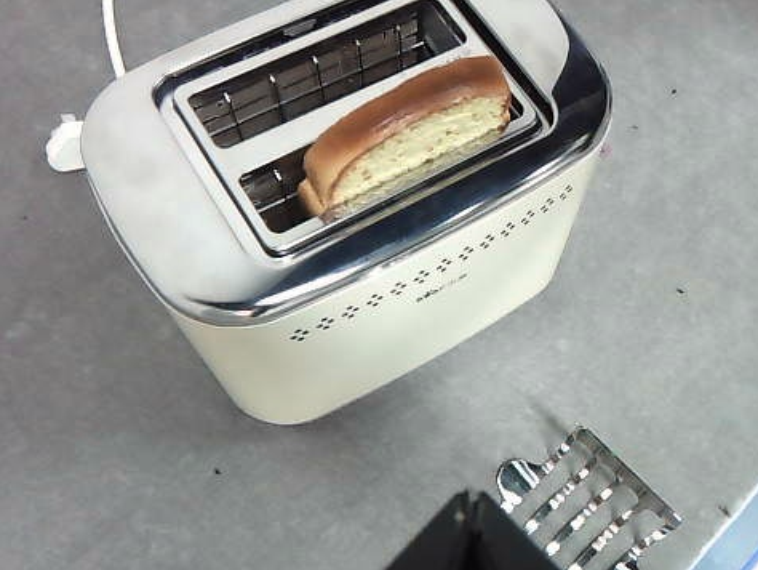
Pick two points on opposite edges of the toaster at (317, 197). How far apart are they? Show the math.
Actual size ~ 24.3 cm
Edges: (148, 282), (594, 59)
Size in pixels = sqrt((594 - 148)**2 + (282 - 59)**2) = 499 px
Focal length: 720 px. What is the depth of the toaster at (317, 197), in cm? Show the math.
Depth = focal length * actual size / size in pixels = 720 * 24.3 / 499 = 35.1 cm
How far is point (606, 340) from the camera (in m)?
0.517
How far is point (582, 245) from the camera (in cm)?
54.3
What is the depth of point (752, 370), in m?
0.517
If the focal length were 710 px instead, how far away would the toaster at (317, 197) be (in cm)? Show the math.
Depth = focal length * actual size / size in pixels = 710 * 24.3 / 499 = 34.6 cm
